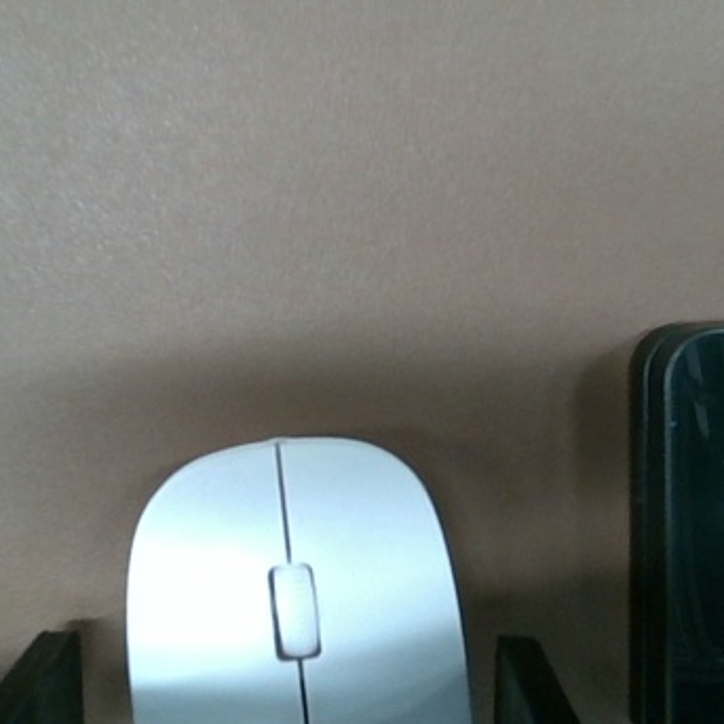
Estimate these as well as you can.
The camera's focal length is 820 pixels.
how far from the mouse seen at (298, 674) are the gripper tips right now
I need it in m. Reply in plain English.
Distance is 0.028 meters.
